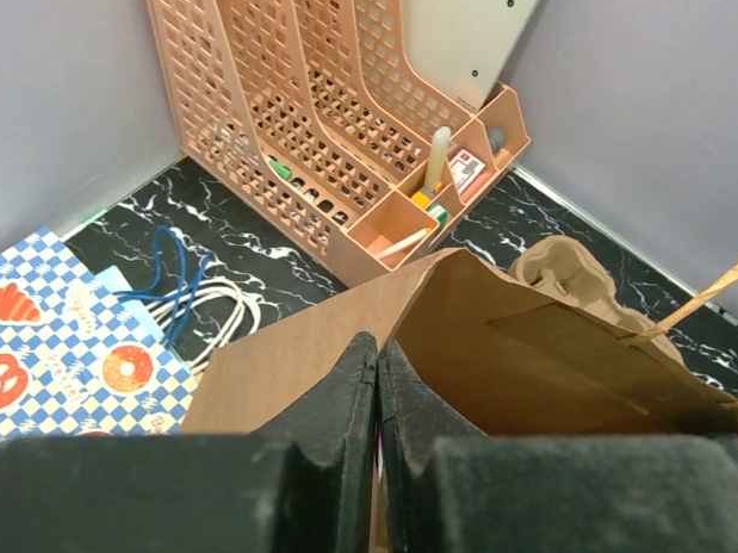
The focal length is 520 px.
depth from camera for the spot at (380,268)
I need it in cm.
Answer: about 51.2 cm
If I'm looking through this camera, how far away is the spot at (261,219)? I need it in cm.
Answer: about 61.3 cm
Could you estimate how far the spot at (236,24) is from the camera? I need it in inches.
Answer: about 21.8 in
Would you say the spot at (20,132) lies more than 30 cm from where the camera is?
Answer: yes
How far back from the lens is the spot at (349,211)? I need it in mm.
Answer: about 633 mm
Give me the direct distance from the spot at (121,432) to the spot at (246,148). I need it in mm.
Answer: about 297 mm
